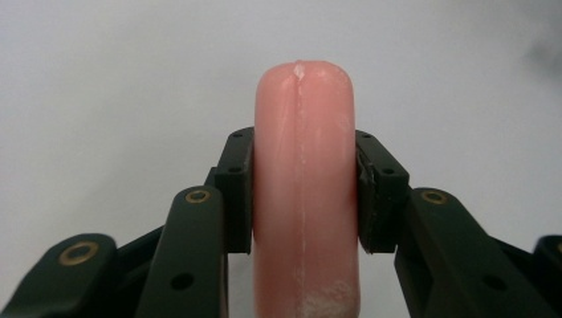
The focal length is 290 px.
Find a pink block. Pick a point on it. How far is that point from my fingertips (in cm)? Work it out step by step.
Where the fingertips would meet: at (293, 146), depth ≈ 10.8 cm
Pink block: at (305, 191), depth ≈ 7.8 cm
Forward = object depth − fingertip depth = 7.8 − 10.8 = -3.0 cm
Right of the fingertips ≈ 0.2 cm
Down from the fingertips ≈ 1.3 cm
Straight-line distance = √(forward² + right² + down²) = √((-3.0)² + 0.2² + 1.3²) = 3.3 cm
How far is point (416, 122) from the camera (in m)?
0.192
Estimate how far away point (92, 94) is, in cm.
16.6
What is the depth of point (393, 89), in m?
0.196
